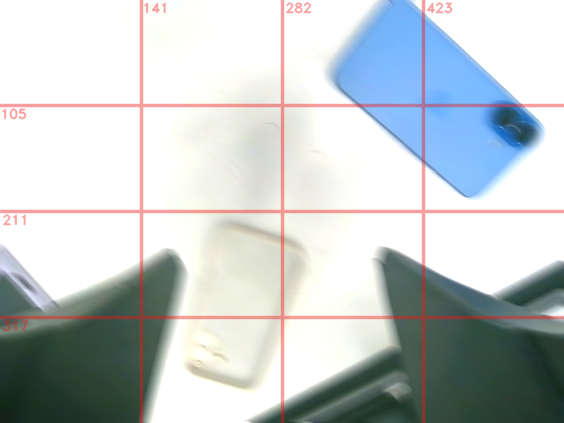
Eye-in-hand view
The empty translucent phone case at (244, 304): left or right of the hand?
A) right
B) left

B)

